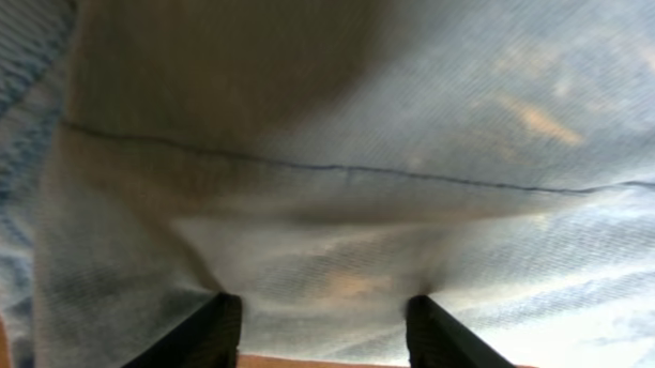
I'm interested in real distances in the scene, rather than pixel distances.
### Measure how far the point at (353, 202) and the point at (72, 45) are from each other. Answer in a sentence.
That's roughly 2.1 in.

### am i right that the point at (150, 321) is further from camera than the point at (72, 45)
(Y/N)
Y

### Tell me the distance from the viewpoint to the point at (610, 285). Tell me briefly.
3.6 in.

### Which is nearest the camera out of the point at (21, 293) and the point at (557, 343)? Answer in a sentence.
It looks like the point at (21, 293) is nearer.

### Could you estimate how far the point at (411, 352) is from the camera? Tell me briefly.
Close to 3.5 in.

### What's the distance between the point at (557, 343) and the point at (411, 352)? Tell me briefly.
Around 2.2 in, point to point.

